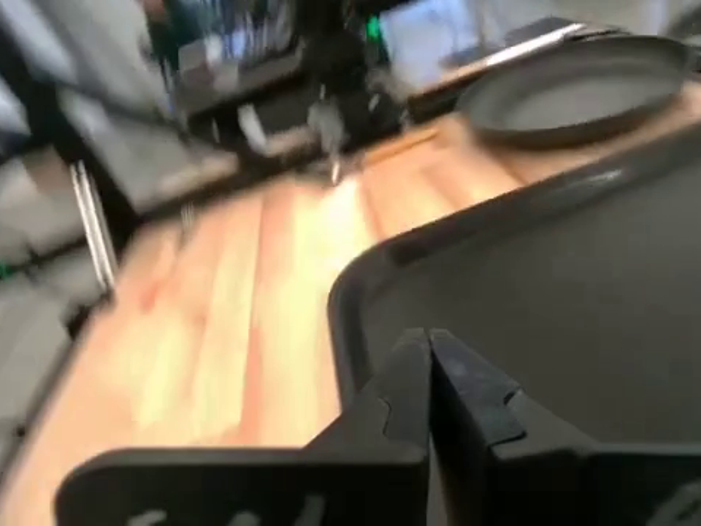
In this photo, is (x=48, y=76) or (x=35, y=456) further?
(x=48, y=76)

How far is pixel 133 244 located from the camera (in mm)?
654

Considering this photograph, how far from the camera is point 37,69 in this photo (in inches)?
23.04

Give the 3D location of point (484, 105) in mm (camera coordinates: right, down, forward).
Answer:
(177, -207, 615)

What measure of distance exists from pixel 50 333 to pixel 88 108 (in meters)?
0.282

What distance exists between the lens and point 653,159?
1.277 feet

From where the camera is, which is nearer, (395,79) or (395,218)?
(395,218)

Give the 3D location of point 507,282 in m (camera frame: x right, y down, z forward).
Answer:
(0.116, 0.015, 0.342)

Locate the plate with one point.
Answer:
(579, 88)

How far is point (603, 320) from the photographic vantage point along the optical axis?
0.941 ft

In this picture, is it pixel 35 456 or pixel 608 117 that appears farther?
pixel 608 117

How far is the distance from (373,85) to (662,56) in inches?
14.08

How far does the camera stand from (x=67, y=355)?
483mm

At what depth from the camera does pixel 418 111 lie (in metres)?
0.656

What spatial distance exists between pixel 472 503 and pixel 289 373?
0.966ft

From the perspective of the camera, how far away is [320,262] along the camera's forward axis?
0.462 meters

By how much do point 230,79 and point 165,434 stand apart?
886 millimetres

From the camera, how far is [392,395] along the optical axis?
0.235 feet
